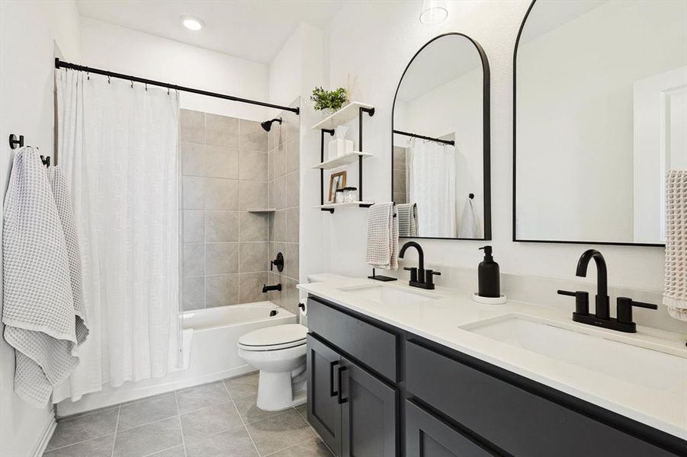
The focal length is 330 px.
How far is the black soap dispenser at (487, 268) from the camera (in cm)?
126.8
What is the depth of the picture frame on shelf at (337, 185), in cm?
252.1
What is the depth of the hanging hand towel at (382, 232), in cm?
180.7
